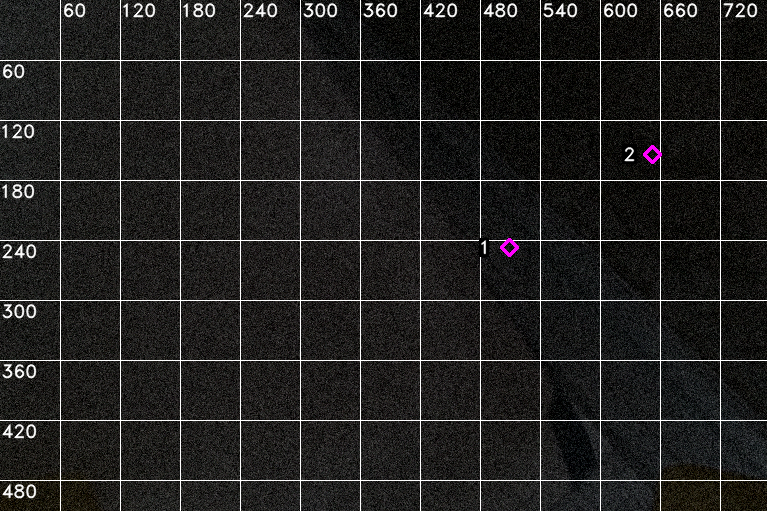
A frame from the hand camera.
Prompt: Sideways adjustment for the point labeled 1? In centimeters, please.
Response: 6.2 to the right

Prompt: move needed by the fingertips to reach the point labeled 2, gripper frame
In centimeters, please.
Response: 8.4 to the right / 3.6 up / 9.5 forward

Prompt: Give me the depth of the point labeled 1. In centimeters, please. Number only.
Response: 24.7

